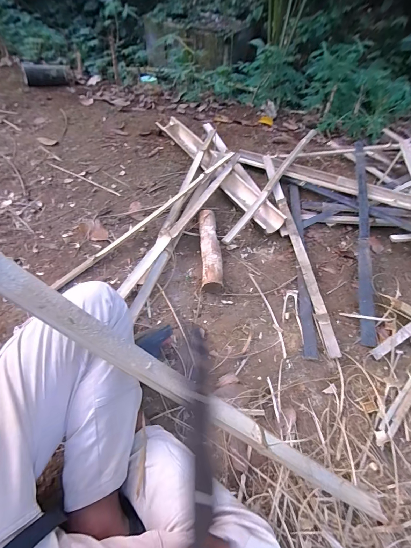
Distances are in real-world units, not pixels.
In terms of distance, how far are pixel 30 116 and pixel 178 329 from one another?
4.980 ft

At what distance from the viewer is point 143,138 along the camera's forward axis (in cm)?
134.1

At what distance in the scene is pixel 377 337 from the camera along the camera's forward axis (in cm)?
75.5

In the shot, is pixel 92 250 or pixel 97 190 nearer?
pixel 92 250

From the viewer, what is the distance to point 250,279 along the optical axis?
2.797 feet

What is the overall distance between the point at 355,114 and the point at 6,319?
1.857 meters

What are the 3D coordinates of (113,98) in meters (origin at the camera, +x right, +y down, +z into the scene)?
(-0.575, -1.099, 1.693)

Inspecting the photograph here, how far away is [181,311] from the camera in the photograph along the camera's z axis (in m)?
0.774

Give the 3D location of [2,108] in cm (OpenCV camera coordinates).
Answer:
(-111.5, -91.3, 149.3)

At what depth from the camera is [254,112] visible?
1.613 meters

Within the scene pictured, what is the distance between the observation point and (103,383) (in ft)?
1.505

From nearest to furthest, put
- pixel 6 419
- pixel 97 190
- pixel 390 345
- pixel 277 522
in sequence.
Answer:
pixel 6 419, pixel 277 522, pixel 390 345, pixel 97 190

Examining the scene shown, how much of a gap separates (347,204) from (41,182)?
119.1cm

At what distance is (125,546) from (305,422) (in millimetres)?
416

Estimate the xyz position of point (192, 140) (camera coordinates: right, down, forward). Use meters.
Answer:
(-0.063, -0.638, 1.298)

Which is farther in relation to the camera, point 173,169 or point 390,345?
point 173,169

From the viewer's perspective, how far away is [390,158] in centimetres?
125.5

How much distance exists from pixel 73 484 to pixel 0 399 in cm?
17.4

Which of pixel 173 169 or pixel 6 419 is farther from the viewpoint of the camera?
pixel 173 169

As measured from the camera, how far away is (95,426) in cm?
43.9

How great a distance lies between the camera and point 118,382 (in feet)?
1.588

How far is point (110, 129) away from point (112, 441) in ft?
4.721

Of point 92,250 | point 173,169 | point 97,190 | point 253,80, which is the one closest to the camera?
point 92,250
